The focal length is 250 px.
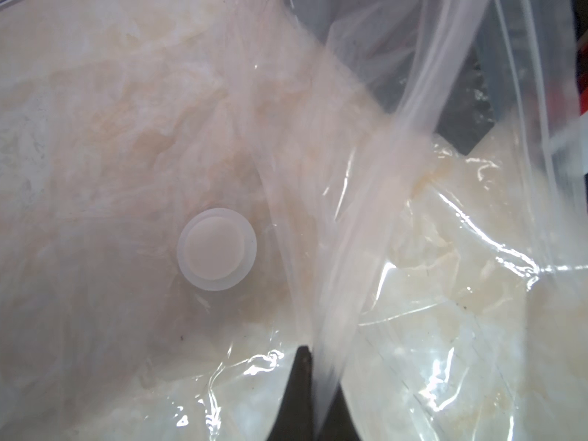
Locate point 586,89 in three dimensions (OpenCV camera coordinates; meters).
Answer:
(0.199, -0.083, 0.153)

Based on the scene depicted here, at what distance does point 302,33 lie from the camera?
0.698 ft

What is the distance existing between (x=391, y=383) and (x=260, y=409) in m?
0.089

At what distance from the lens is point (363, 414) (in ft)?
0.525

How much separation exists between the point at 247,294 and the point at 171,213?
8.5cm

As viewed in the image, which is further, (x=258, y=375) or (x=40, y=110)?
(x=40, y=110)

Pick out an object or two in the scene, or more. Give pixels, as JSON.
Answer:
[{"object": "vacuum bag", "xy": [355, 161]}]

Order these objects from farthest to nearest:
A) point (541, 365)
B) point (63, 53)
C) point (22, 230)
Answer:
1. point (63, 53)
2. point (22, 230)
3. point (541, 365)

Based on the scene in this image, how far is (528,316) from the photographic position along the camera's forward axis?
0.514ft

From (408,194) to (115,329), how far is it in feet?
0.767

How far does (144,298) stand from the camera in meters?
0.190

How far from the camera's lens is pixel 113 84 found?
22.6 centimetres

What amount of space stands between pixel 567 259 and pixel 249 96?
0.863ft

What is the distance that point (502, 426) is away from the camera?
0.149m

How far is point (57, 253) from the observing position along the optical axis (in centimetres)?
20.4

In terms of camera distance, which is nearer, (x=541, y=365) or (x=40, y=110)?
(x=541, y=365)

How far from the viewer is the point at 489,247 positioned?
16.6 centimetres

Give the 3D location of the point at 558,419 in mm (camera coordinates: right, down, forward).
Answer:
(168, 118, 146)
